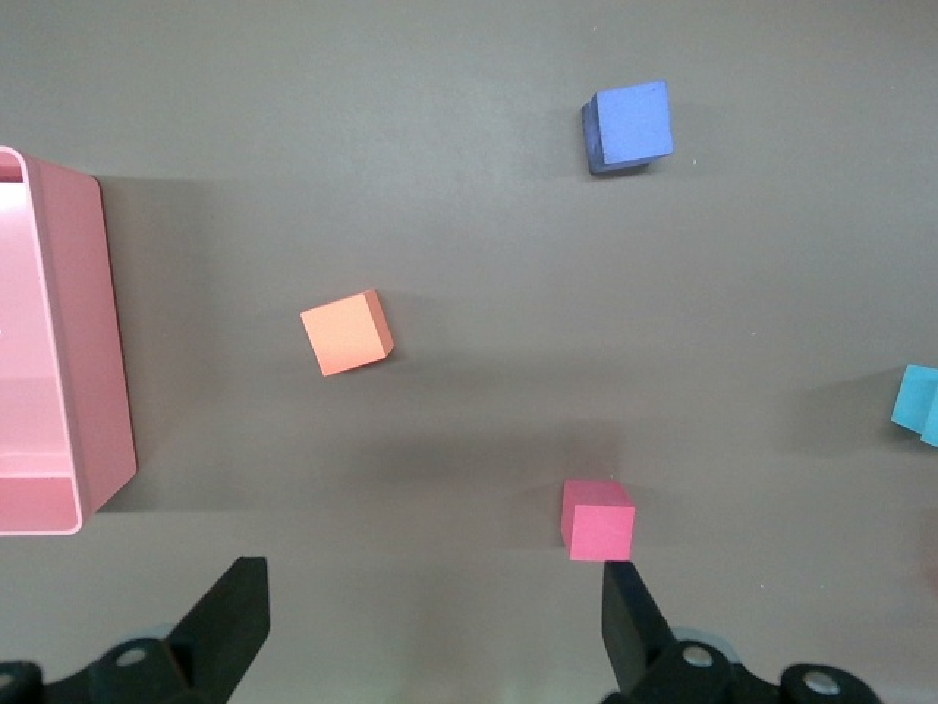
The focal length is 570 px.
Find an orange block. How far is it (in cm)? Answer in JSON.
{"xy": [349, 336], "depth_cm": 49.9}
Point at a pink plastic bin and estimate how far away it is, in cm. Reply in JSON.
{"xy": [85, 465], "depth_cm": 49.2}
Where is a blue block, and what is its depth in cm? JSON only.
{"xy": [626, 121], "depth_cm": 46.6}
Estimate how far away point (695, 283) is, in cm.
55.5
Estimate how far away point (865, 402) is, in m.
0.583
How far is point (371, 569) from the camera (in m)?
0.611
